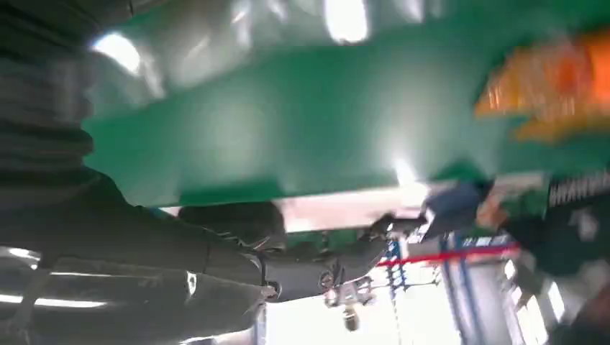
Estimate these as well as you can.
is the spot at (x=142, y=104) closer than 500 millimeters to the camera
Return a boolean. True
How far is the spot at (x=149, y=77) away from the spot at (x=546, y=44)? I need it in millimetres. Roughly 378 millimeters in a straight line.
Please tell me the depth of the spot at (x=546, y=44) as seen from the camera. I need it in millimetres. About 301 millimeters from the camera.
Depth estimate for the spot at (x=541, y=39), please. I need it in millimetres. I'd estimate 293 millimeters.
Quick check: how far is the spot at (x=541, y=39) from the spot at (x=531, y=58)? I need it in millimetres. roughly 26 millimeters
